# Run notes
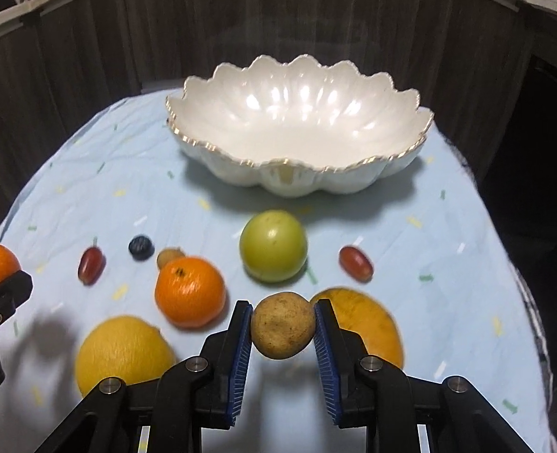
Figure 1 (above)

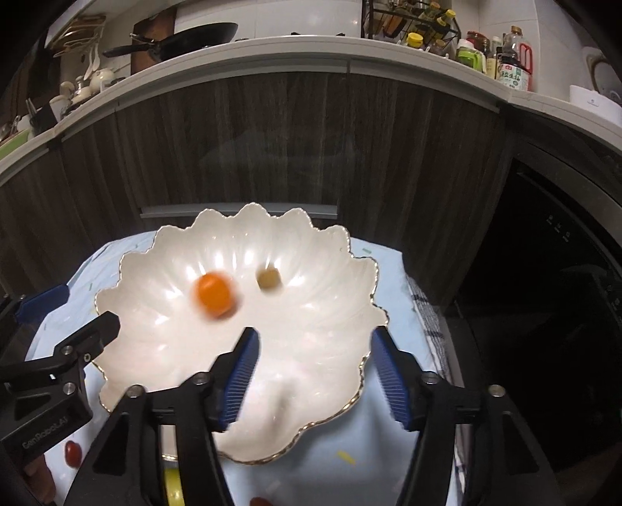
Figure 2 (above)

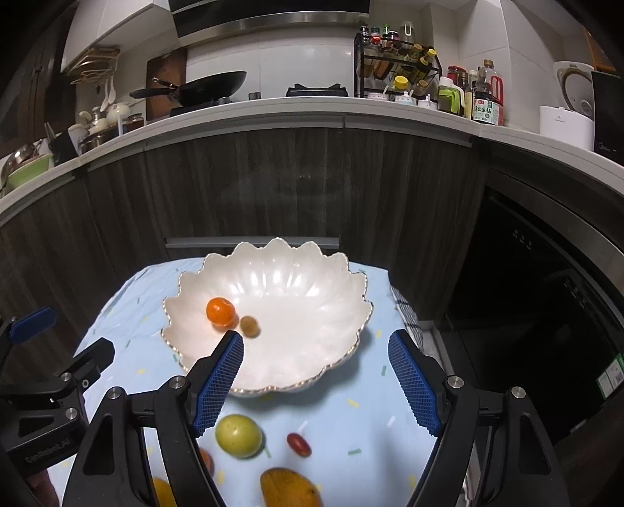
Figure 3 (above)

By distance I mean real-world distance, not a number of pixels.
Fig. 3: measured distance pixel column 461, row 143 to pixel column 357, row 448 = 70 centimetres
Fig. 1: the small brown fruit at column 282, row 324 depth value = 10 centimetres
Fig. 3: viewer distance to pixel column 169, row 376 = 26 centimetres
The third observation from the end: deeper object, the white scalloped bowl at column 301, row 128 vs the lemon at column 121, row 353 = the white scalloped bowl
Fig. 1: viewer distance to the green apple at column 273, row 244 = 19 centimetres
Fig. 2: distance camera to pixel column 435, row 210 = 53 centimetres
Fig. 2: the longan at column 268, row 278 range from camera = 28 centimetres
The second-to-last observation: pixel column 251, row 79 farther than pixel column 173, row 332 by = 14 centimetres
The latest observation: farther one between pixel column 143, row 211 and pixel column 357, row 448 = pixel column 143, row 211
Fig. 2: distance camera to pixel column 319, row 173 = 50 centimetres
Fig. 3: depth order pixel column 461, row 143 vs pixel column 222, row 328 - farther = pixel column 461, row 143
